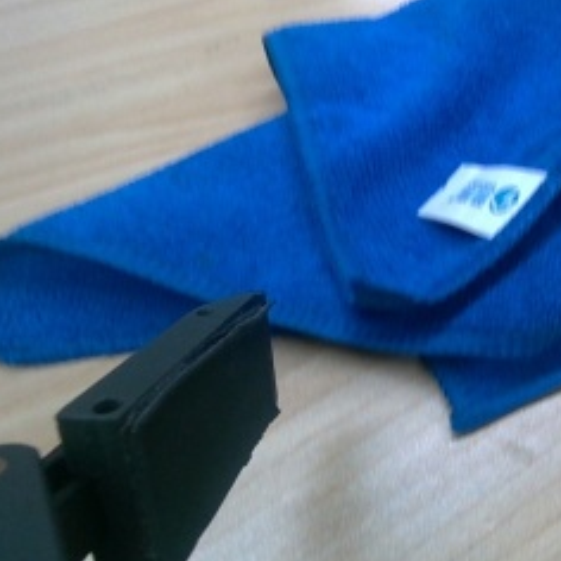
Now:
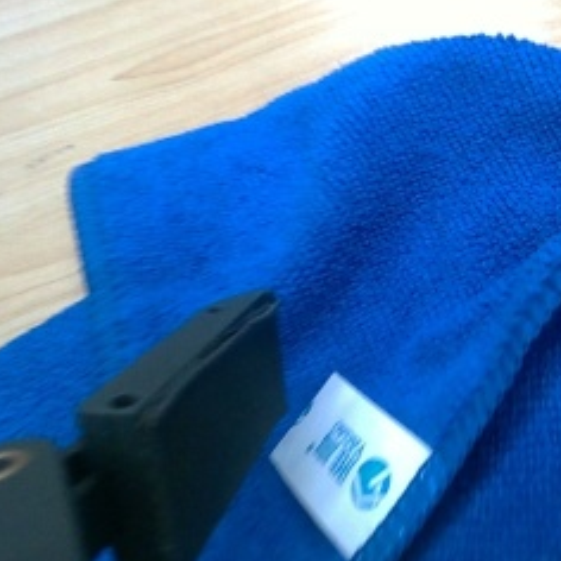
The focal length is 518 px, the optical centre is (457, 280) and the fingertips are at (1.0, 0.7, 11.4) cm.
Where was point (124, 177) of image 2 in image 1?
[307, 40]
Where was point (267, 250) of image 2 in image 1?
[413, 86]
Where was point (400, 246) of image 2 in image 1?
[511, 86]
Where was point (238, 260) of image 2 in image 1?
[393, 91]
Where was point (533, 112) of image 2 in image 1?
out of view
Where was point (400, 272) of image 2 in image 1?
[512, 103]
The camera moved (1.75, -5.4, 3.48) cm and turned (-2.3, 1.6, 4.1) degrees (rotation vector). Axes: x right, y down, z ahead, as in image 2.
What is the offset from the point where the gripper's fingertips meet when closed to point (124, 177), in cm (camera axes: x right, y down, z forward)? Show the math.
Match in image 1: (307, 40)
Lens distortion: small
Without the rotation = (307, 40) rotated by (2.3, -1.6, -4.1) degrees = (270, 24)
Parallax in y = 24 - 177 = -153 px
Pixels from centre = 24 - 280 = -256 px
Depth = (focal length * move down - pixels from centre * move ahead) / parallax = (518 * (-5.4) - (-256) * 3.48) / (-153) = (-2797.2 - (-890.88)) / (-153) = -1906.32 / (-153) = 12.5 cm
Right of the camera = (x - centre x) * depth / focal length = (124 - 457) * 12.5 / 518 = -8.0 cm
Down from the camera = (y - centre y) * depth / focal length = (177 - 280) * 12.5 / 518 = -2.5 cm
Offset = (right, down, depth) - fingertips = (-8.0, -2.5, 12.5) - (1.0, 0.7, 11.4) = (-9.0, -3.2, 1.1) cm
Would closing now pinch that exact spot? no
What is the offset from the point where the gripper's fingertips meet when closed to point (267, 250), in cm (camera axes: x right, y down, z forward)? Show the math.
Match in image 1: (413, 86)
Lens distortion: small
Without the rotation = (413, 86) rotated by (2.3, -1.6, -4.1) degrees = (383, 66)
Parallax in y = 66 - 250 = -184 px
Pixels from centre = 66 - 280 = -214 px
Depth = (focal length * move down - pixels from centre * move ahead) / parallax = (518 * (-5.4) - (-214) * 3.48) / (-184) = (-2797.2 - (-744.72)) / (-184) = -2052.48 / (-184) = 11.2 cm
Right of the camera = (x - centre x) * depth / focal length = (267 - 457) * 11.2 / 518 = -4.1 cm
Down from the camera = (y - centre y) * depth / focal length = (250 - 280) * 11.2 / 518 = -0.6 cm
Offset = (right, down, depth) - fingertips = (-4.1, -0.6, 11.2) - (1.0, 0.7, 11.4) = (-5.1, -1.3, -0.2) cm
Would closing now pinch that exact spot? no
